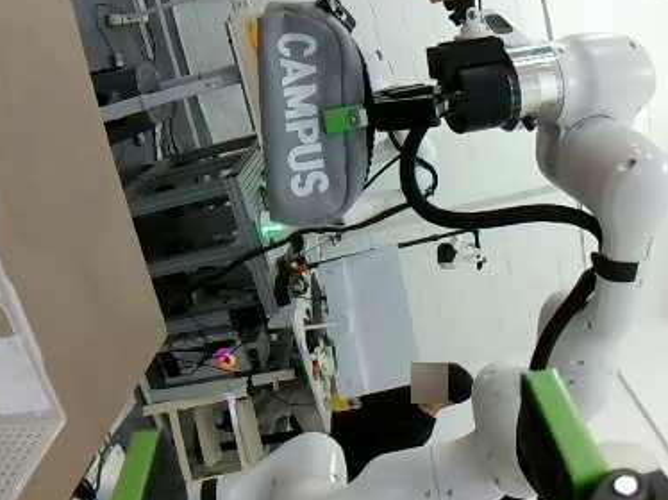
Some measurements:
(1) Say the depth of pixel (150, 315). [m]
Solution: 1.02 meters.
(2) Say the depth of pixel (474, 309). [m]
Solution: 4.14 meters.
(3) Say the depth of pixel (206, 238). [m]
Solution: 2.75 meters.
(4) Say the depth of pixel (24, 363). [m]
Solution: 0.56 meters.
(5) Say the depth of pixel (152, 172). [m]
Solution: 2.86 meters.
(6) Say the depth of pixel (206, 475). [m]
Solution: 3.03 meters.
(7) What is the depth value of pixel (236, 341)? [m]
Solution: 2.85 meters.
